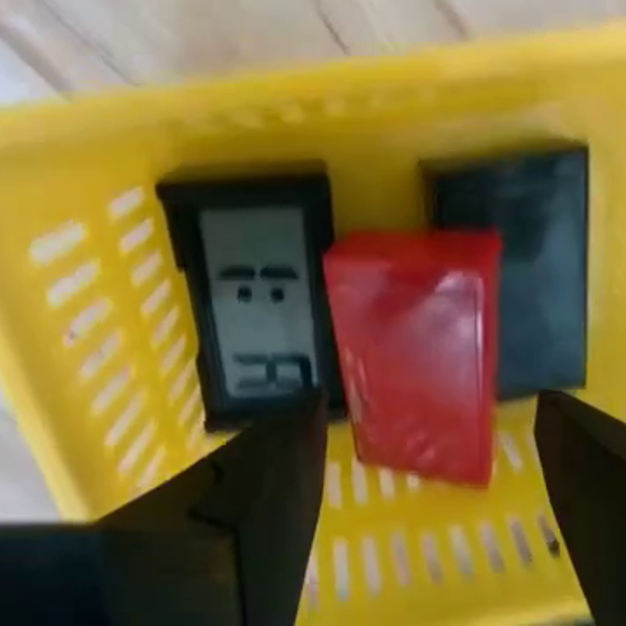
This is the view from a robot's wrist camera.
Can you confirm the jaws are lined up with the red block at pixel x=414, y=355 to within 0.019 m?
yes
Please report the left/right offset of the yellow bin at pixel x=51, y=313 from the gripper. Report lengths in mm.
Maybe 62 mm to the left.
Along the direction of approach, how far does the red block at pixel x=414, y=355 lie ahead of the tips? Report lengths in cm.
1.2 cm.
